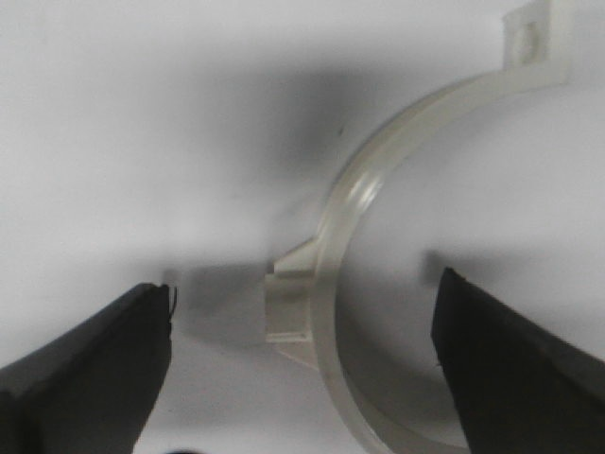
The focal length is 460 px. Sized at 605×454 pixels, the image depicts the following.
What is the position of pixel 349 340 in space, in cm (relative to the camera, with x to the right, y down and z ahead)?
(1.3, 3.9, 13.6)

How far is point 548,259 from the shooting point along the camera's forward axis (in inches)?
5.48

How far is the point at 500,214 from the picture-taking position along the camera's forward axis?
136 mm

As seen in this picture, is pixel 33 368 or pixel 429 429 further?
pixel 429 429

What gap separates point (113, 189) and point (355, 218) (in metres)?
0.07

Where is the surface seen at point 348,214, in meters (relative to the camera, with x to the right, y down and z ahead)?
(0.011, 0.002, 0.113)

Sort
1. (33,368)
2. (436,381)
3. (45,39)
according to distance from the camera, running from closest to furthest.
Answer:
(33,368)
(45,39)
(436,381)

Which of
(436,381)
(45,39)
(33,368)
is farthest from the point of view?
(436,381)

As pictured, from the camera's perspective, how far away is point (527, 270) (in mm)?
139

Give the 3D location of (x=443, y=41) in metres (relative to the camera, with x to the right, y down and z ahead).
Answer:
(0.038, -0.044, 0.125)

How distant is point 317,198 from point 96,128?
2.42 inches

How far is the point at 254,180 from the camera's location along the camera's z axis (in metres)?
0.13

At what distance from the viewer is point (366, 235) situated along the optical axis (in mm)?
133

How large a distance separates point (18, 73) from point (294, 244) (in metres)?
0.08

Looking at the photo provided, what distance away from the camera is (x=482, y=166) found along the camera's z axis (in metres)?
0.13

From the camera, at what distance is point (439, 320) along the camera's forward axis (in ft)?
0.39

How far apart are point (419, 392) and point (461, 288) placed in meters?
0.05

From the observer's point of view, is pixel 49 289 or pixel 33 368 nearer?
pixel 33 368

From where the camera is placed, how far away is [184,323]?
13.3 centimetres

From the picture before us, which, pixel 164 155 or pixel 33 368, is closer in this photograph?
pixel 33 368

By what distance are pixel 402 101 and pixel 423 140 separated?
21 millimetres

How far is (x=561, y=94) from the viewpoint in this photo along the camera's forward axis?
13.1cm

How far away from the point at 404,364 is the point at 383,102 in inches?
3.01
